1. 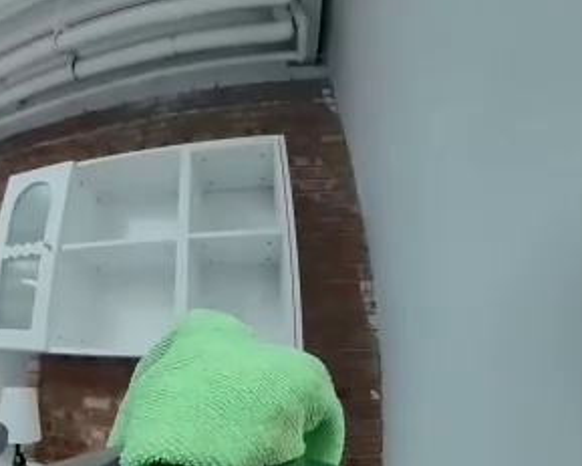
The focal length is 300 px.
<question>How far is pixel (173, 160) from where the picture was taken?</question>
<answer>It's 0.963 m away.</answer>
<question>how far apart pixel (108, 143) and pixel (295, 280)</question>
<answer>I'd say 1.174 m.</answer>
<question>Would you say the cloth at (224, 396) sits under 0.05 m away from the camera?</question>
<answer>Nope.</answer>
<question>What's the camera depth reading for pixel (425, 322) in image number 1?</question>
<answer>It's roughly 0.788 m from the lens.</answer>
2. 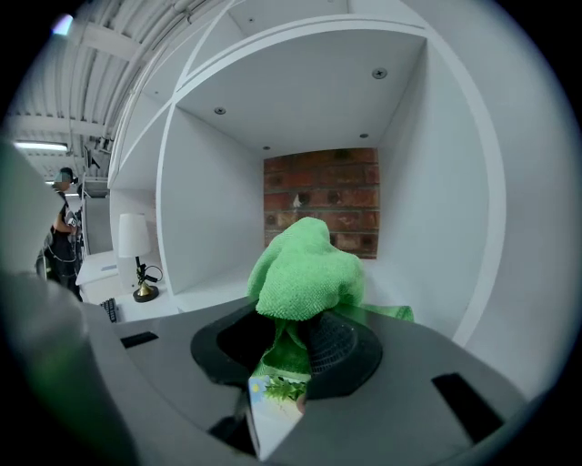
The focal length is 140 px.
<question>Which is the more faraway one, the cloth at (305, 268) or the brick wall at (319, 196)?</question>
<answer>The farther one is the brick wall.</answer>
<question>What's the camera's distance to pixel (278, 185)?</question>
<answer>The camera is 0.393 m from pixel (278, 185).</answer>
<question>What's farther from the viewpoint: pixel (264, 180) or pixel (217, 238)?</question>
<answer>Pixel (264, 180) sits farther back.</answer>
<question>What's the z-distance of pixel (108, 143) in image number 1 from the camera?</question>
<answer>I'd say 1.312 m.</answer>
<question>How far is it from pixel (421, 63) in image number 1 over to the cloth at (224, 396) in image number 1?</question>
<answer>roughly 0.914 m</answer>
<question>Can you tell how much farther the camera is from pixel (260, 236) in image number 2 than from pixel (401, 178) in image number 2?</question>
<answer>My estimate is 0.175 m.</answer>
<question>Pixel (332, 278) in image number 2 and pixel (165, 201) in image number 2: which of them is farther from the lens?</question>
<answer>Pixel (165, 201) in image number 2.</answer>
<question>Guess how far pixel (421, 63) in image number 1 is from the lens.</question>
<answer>Maybe 0.772 m.</answer>
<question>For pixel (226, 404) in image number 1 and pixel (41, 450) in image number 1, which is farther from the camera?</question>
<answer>Pixel (41, 450) in image number 1 is the more distant one.</answer>
